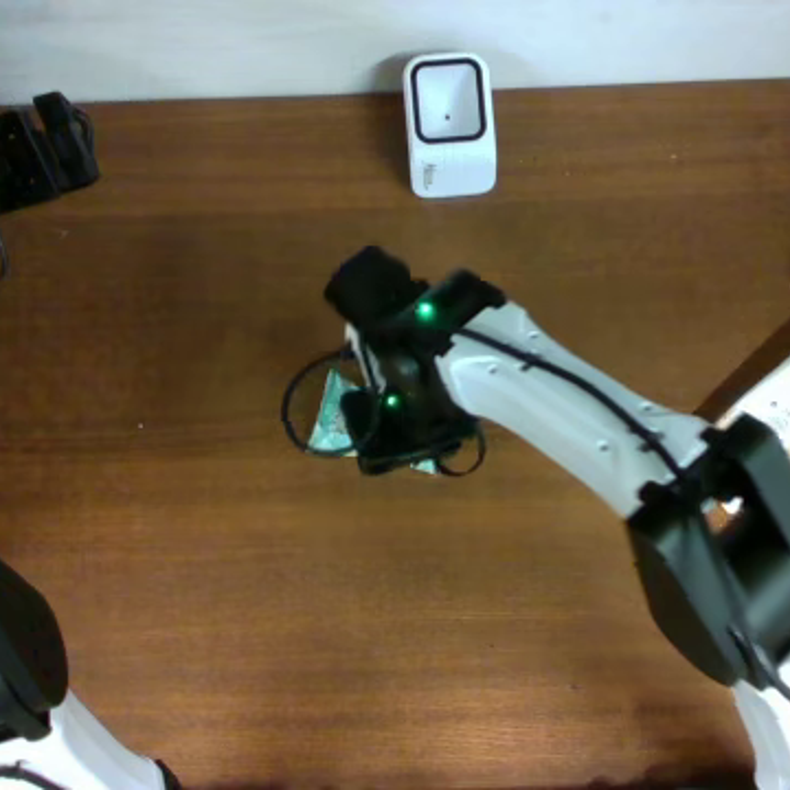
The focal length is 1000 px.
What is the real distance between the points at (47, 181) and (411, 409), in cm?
30.8
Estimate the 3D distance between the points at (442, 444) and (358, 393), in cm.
7.8
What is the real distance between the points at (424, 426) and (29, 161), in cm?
34.1
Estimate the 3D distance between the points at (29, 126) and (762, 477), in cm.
53.9
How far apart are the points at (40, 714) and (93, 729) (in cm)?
11.4
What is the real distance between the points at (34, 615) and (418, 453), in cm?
35.5
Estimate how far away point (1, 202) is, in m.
0.695
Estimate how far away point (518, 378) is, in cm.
58.8
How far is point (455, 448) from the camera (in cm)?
83.1
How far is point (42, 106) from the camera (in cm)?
71.5
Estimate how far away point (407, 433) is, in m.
0.780
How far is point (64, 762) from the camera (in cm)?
55.3
